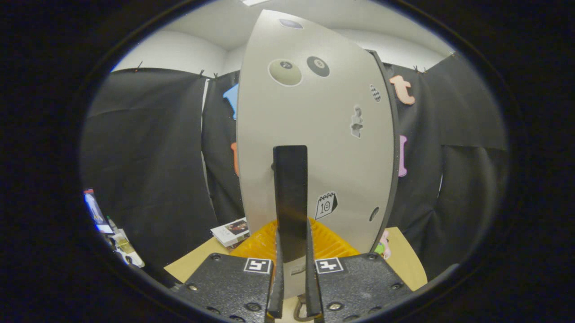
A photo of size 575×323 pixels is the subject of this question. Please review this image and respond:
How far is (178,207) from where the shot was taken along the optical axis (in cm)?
77.6

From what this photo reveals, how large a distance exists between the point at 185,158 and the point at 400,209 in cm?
167.2

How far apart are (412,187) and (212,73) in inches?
82.45

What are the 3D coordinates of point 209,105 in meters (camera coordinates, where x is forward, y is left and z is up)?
(0.966, 0.684, 0.555)

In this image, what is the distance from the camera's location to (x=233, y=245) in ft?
1.88

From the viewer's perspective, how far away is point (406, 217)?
79.8 cm

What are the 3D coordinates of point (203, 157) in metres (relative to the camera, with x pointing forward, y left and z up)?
(0.981, 0.689, 0.054)

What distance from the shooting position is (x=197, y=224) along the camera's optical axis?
870 millimetres

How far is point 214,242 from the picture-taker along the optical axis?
0.65 meters

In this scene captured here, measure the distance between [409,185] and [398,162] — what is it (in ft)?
2.47

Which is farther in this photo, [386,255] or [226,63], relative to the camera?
[226,63]

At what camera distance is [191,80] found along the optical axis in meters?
0.79

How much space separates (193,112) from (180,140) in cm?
27.6

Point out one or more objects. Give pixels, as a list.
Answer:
- wooden worktop [188, 264]
- grey shoe cabinet door [314, 144]

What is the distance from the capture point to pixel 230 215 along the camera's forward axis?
39.24 inches

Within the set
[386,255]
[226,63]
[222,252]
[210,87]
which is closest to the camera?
[386,255]

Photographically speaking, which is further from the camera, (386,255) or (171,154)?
(171,154)

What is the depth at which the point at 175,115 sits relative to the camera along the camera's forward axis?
0.76 m
